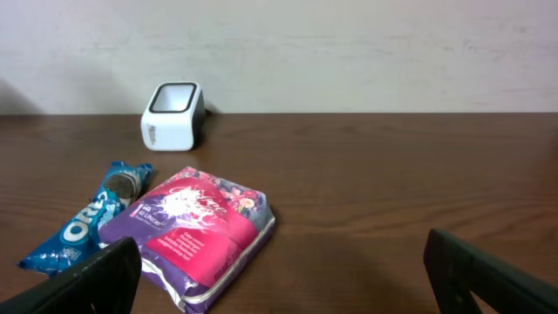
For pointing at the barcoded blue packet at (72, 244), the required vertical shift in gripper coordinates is down.
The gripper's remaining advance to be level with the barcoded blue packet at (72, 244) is 14.1 centimeters.
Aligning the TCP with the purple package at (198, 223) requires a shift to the left.
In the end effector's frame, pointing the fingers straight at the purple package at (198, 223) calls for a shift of 7.1 centimeters left and 9.0 centimeters down.
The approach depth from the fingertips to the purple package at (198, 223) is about 13.4 centimeters.
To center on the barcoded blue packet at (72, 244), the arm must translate left.
